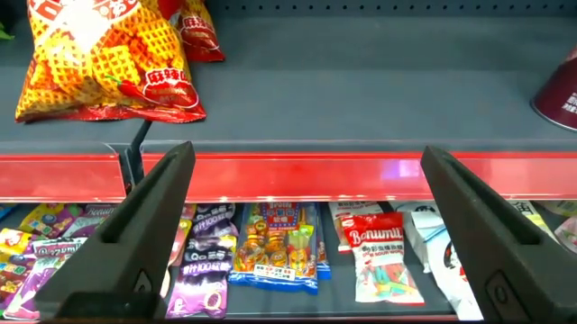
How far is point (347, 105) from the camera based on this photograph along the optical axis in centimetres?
28.2

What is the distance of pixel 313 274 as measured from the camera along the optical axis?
56.6cm

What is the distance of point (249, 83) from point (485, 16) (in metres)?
0.396

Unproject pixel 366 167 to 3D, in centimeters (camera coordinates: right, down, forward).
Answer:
(6.3, 0.2, 23.9)

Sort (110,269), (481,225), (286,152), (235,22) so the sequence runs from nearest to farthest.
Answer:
(110,269) < (481,225) < (286,152) < (235,22)

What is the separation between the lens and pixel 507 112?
0.906 feet

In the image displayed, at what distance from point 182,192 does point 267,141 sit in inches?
5.24

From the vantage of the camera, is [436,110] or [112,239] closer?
[112,239]

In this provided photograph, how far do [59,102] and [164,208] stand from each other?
9.40 inches

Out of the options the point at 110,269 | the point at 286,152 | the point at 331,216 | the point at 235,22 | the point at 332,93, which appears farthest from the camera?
the point at 331,216

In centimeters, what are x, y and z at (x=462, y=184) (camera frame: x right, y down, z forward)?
(6.3, 0.6, 10.5)

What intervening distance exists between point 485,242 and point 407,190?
0.166 m

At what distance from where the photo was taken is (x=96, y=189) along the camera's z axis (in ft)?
0.821

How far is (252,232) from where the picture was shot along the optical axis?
24.32 inches

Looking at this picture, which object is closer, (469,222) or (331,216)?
(469,222)

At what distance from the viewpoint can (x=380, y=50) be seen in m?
0.368

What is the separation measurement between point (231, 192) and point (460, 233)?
0.604ft

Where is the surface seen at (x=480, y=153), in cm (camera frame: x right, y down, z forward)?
(15.8, -1.0, 24.1)

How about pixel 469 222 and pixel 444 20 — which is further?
pixel 444 20

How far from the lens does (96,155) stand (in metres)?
0.237

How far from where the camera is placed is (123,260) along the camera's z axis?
69mm

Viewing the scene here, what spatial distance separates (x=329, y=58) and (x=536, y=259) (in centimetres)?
31.7

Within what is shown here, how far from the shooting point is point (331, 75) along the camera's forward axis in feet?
1.069
